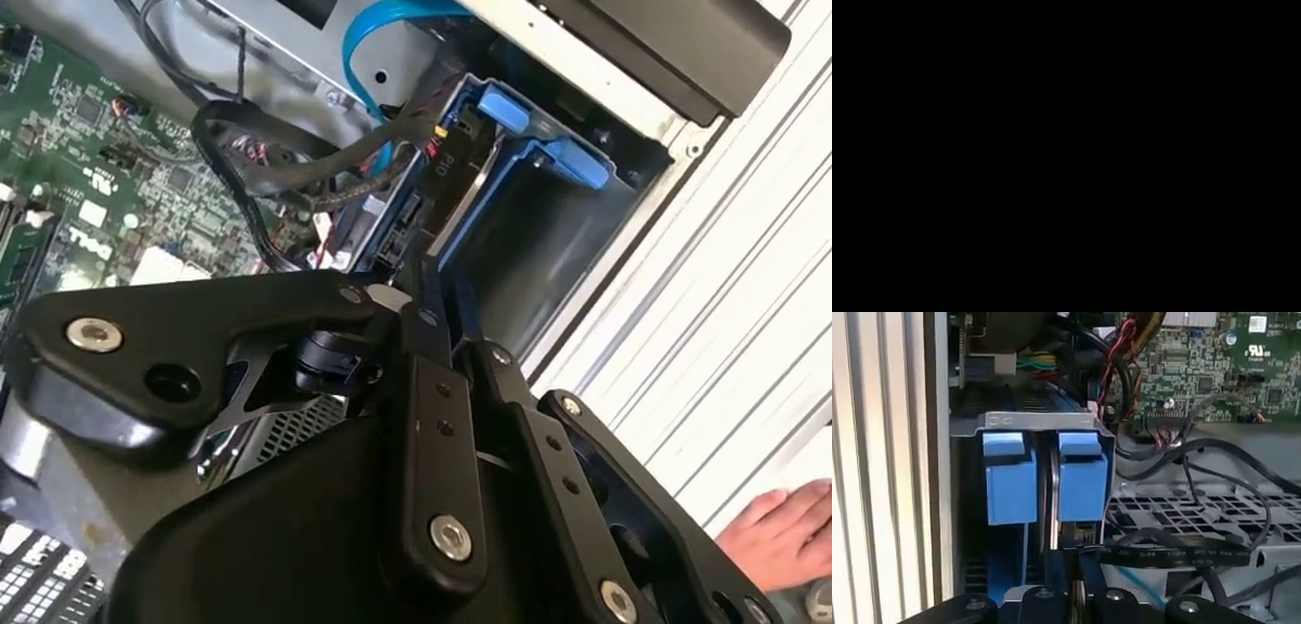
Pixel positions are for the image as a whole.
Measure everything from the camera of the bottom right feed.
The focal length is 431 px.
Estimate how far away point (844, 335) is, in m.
0.30
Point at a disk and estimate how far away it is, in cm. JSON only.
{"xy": [1082, 476], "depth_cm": 17.9}
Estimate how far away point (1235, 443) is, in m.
0.35
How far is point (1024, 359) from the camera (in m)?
0.23
